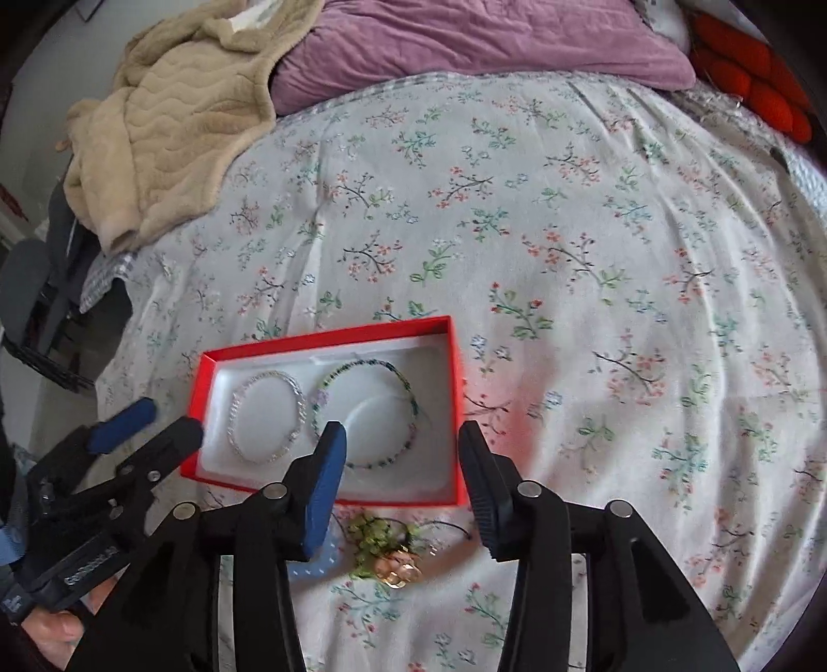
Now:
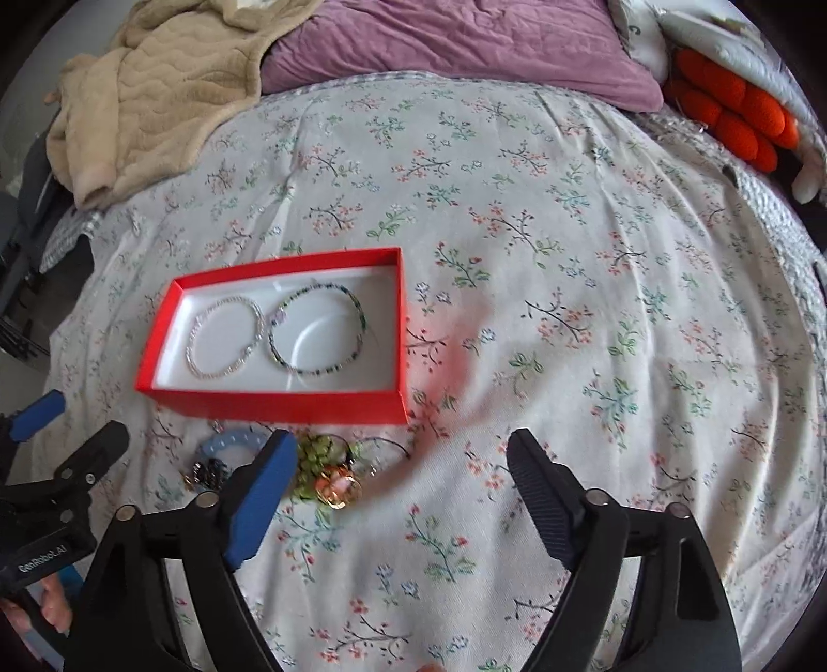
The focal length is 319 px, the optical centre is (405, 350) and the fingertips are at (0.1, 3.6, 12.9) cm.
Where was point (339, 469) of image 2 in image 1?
[397, 553]
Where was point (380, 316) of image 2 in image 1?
[432, 393]
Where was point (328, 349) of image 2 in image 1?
[379, 438]
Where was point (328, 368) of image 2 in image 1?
[381, 461]
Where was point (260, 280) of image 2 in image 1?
[297, 354]
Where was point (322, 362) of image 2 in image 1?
[373, 454]
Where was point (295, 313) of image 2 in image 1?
[338, 394]
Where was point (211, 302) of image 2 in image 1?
[247, 376]
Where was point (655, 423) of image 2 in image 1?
[721, 476]
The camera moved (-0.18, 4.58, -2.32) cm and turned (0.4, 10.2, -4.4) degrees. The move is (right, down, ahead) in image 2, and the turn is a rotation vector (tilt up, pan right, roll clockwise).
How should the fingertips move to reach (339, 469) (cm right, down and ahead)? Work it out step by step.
Same point in image 1: (397, 553)
Lens distortion: too large to triangulate
Estimated depth ≈ 17.7 cm
Right of the camera ≈ -3.9 cm
Down from the camera ≈ 7.1 cm
From the fingertips = (right, down, depth) - fingertips = (-3.9, 7.1, 17.7) - (0.1, 3.6, 12.9) = (-4.0, 3.5, 4.8) cm
Between the fingers? no
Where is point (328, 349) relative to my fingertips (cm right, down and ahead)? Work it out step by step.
Same point in image 1: (379, 438)
Lens distortion: small
Corrected for the turn = (379, 438) rotated by (-0.4, -10.2, 4.4) degrees = (313, 439)
Parallax in y = 439 - 349 = 90 px
Pixels from centre = 439 - 350 = 89 px
Depth = (focal length * move down - pixels from centre * move ahead) / parallax = (319 * 4.58 - 89 * (-2.32)) / 90 = (1461.02 - (-206.48)) / 90 = 1667.5 / 90 = 18.5 cm
Right of the camera = (x - centre x) * depth / focal length = (328 - 405) * 18.5 / 319 = -4.5 cm
Down from the camera = (y - centre y) * depth / focal length = (349 - 350) * 18.5 / 319 = -0.1 cm
From the fingertips = (right, down, depth) - fingertips = (-4.5, -0.1, 18.5) - (0.1, 3.6, 12.9) = (-4.6, -3.7, 5.6) cm
Between the fingers? no
